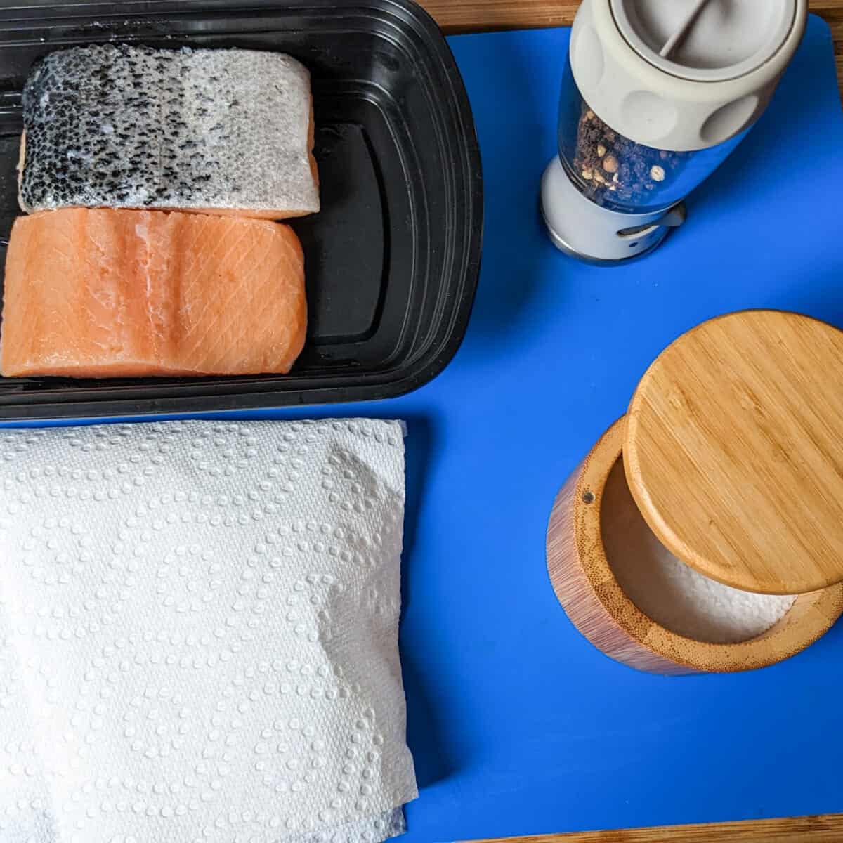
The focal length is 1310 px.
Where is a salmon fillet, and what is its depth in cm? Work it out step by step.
Position in the image: (168, 132)
Opposite edges: (24, 127), (312, 138)
Size in pixels = sqrt((312 - 24)^2 + (138 - 127)^2) = 288 px
Physical size ≈ 10.7 cm
Distance from the camera = focal length * physical size / size in pixels = 1310 * 10.7 / 288 = 48.7 cm
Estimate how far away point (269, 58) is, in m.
0.490
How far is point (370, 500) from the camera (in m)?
0.480
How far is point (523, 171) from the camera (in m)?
0.515
